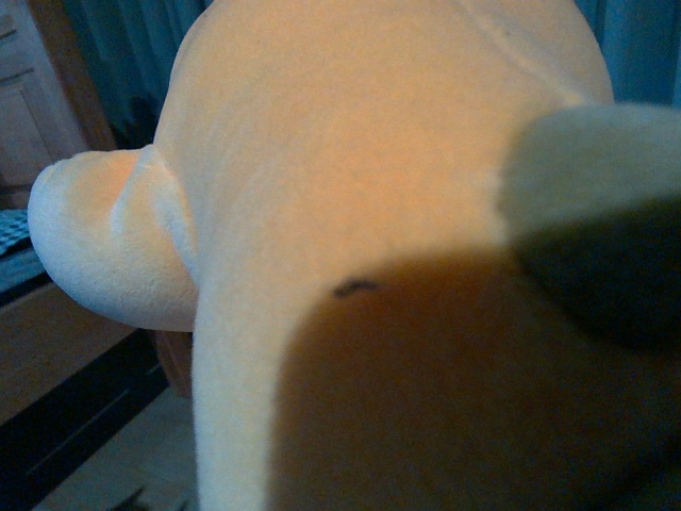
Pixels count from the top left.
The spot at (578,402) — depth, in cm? Approx. 6.1 cm
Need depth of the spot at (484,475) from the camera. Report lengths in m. Approx. 0.060 m
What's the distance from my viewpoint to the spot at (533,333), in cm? Approx. 6.5 cm
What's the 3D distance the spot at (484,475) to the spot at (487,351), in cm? Approx. 1.8 cm
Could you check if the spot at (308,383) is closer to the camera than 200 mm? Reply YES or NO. YES
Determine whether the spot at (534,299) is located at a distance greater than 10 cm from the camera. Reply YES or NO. NO
